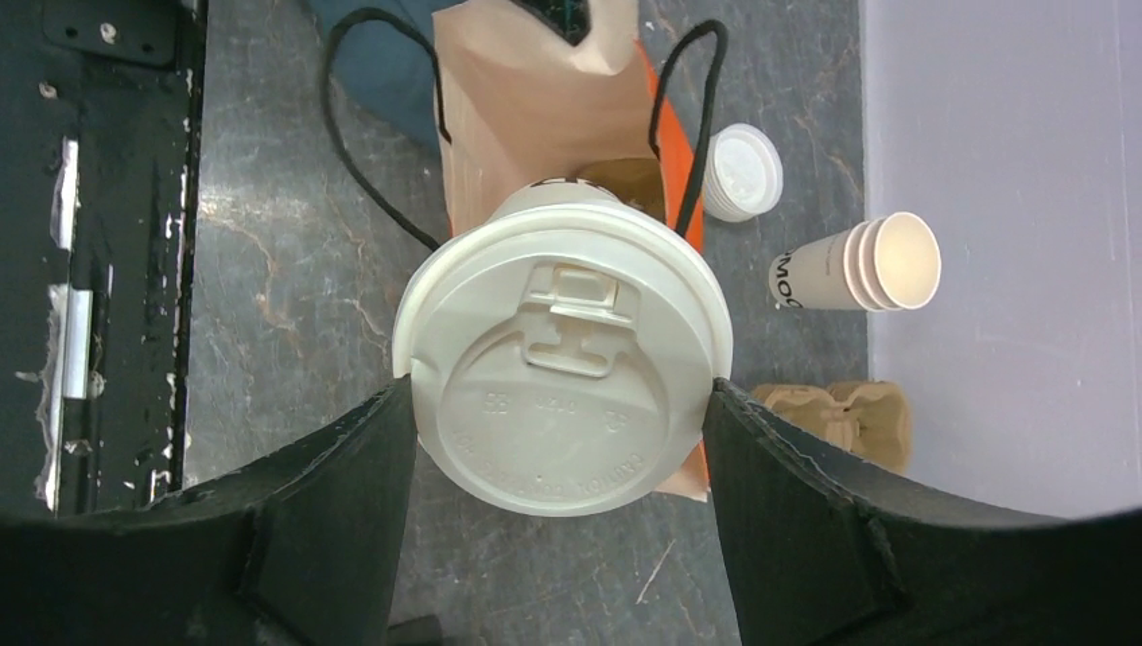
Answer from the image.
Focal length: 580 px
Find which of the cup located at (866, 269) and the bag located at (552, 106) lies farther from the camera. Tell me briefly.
Looks like the cup.
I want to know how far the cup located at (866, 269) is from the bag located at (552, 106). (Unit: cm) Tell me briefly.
It's about 34.9 cm.
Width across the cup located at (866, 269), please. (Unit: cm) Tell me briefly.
Approximately 7.7 cm.
